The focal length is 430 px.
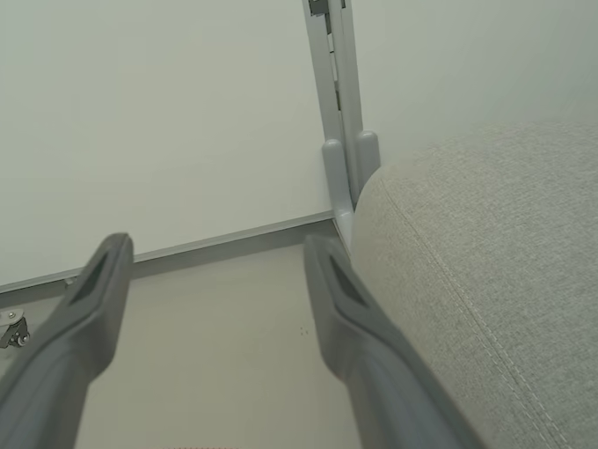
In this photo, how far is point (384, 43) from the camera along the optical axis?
2.593 ft

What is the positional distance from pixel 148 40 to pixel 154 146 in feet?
0.652

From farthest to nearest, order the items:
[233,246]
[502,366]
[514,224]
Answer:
[233,246], [514,224], [502,366]

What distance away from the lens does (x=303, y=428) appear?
632 millimetres

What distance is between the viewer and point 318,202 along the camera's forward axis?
3.076 feet

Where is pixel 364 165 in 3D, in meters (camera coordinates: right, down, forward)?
(0.123, -0.115, 0.885)

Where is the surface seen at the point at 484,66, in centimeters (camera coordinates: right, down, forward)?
(32.3, -28.1, 83.9)

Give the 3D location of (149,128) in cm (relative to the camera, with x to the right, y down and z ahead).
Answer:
(-28.7, -18.5, 79.4)

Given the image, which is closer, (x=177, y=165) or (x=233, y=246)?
(x=177, y=165)

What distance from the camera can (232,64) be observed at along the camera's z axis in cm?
76.5

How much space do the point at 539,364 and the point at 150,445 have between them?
0.559 m

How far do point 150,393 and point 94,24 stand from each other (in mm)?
651

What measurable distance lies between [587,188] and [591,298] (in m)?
0.118

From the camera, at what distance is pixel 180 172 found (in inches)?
33.53

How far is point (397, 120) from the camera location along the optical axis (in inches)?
34.11

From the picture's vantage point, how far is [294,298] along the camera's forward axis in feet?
2.796

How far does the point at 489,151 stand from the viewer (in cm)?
47.0

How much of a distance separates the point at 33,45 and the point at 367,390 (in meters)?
0.842

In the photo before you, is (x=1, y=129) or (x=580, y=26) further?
(x=580, y=26)

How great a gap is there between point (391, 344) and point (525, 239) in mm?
316

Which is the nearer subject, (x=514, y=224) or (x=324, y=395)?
(x=514, y=224)

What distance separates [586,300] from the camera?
0.999 ft

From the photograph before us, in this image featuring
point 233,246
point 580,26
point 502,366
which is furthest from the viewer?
point 233,246
